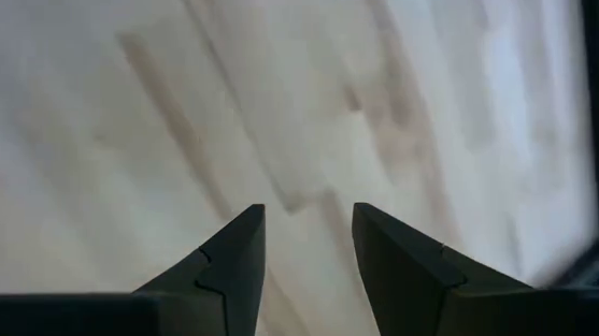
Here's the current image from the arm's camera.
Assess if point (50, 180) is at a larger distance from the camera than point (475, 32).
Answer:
no
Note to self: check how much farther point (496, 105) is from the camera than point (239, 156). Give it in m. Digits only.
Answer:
0.099
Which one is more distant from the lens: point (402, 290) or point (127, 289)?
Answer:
point (127, 289)
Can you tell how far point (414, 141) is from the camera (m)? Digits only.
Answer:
0.296
